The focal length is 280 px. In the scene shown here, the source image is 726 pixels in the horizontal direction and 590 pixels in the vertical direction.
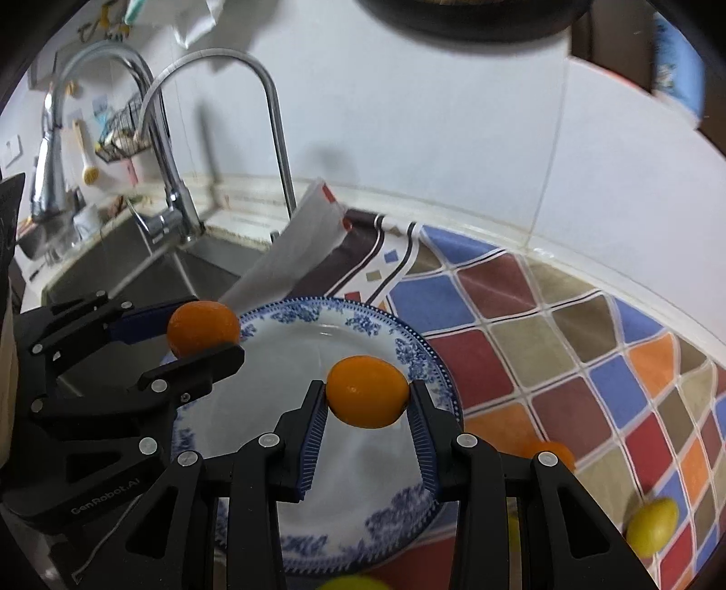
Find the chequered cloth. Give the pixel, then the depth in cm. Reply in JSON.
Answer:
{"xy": [522, 327], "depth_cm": 23.8}

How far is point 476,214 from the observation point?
0.864ft

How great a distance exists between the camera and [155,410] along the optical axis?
0.253 feet

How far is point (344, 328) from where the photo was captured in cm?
23.3

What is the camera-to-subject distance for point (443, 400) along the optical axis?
0.596ft

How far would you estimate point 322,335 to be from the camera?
0.231m

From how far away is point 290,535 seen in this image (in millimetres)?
123

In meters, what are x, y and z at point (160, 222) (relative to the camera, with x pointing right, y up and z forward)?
(-0.329, 0.142, 0.340)

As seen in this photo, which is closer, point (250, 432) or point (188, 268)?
point (250, 432)

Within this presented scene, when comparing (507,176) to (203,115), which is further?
(203,115)

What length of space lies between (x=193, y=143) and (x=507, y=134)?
0.524m

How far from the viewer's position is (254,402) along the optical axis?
193 millimetres

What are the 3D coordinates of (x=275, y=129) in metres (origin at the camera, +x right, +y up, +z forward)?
(-0.079, 0.156, 0.193)

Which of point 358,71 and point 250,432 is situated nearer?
point 250,432

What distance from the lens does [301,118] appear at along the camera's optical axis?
276 millimetres

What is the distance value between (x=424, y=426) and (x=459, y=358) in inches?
5.59

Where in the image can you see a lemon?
[652, 527]

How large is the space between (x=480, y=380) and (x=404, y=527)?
4.94 inches

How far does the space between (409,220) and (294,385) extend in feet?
0.653
